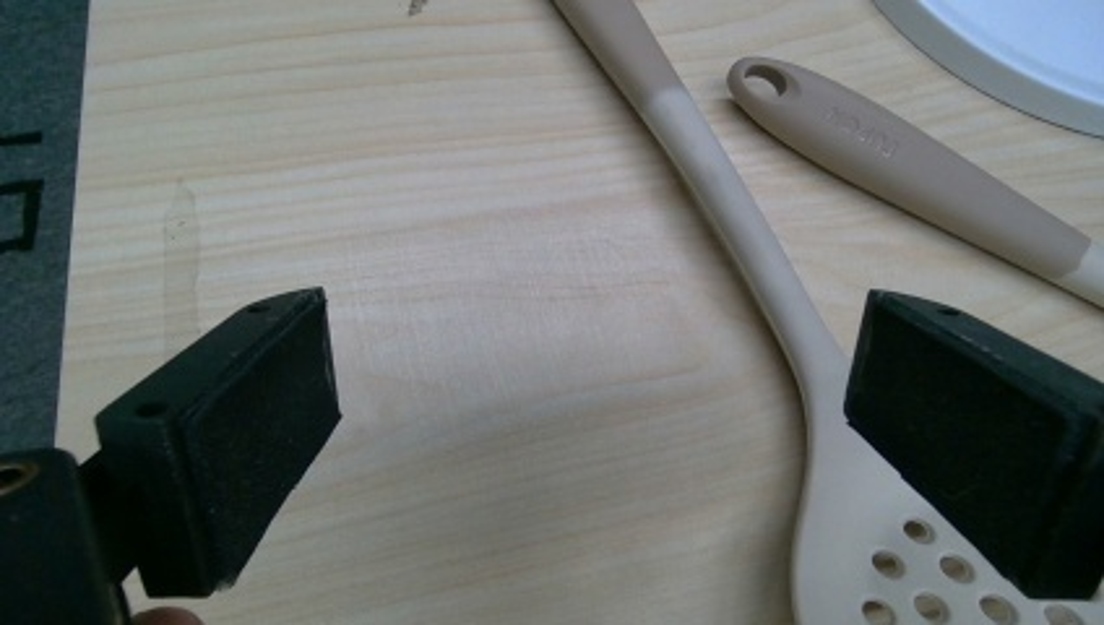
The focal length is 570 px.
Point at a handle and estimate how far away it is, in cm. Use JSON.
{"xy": [852, 136], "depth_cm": 17.3}
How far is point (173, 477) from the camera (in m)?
0.060
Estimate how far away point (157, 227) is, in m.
0.164
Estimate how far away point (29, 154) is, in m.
0.688
